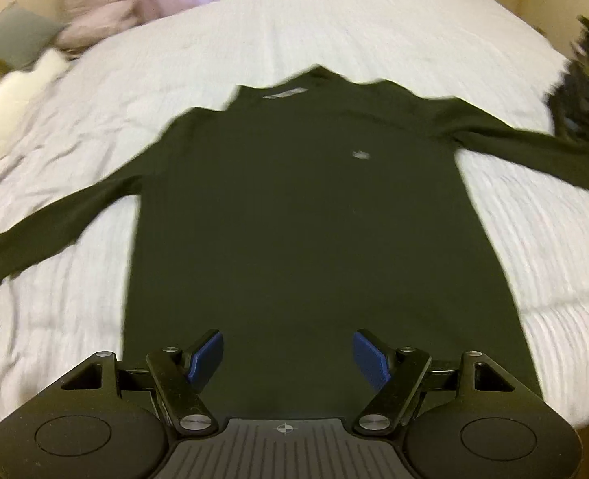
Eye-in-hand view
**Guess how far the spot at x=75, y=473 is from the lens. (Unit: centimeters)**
That's 3.1 cm.

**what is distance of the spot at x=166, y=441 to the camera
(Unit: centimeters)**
Looks like 4.7 cm.

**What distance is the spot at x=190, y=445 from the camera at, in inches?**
That's 1.8 in.

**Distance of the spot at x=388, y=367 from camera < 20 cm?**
yes

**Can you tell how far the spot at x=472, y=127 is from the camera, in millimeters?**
426 mm.

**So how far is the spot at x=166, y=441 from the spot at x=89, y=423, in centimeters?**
It comes to 1.9 cm.

